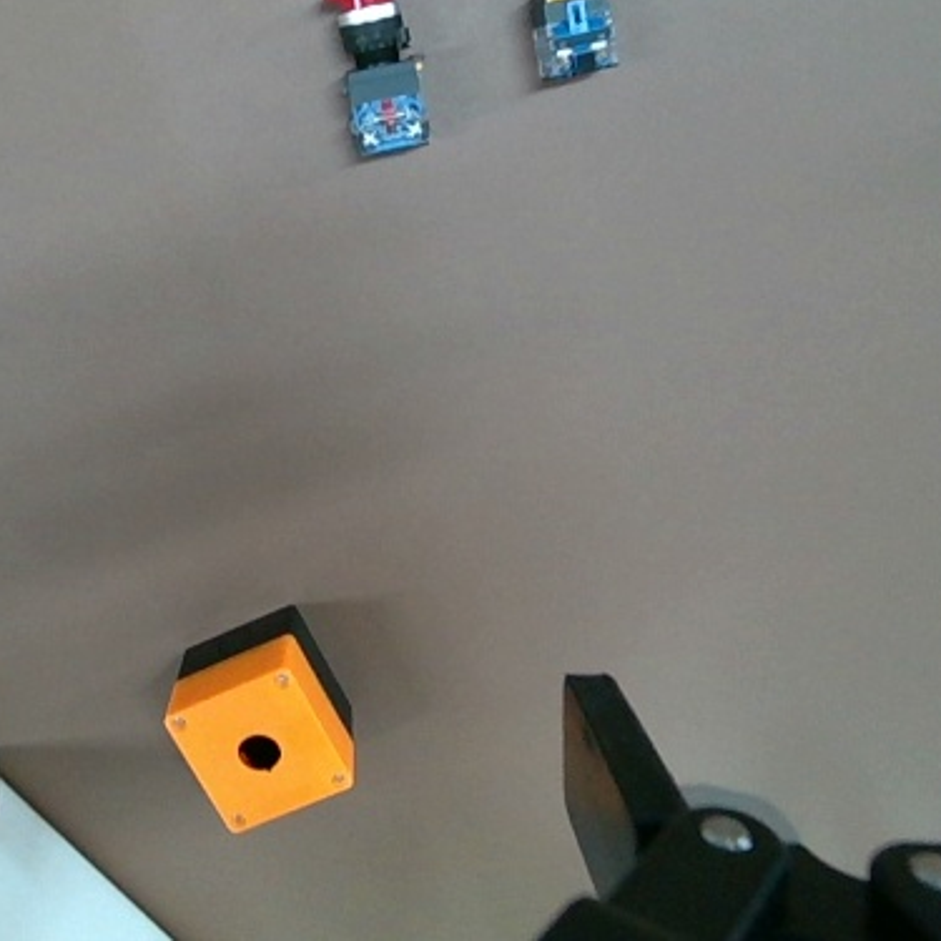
1. Is the orange box at x=262, y=716 less broad than 40 mm? Return JSON.
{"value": false}
2. For horizontal centring in the photo, must the orange box at x=262, y=716 travel left or right? Return JSON.
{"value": "right"}
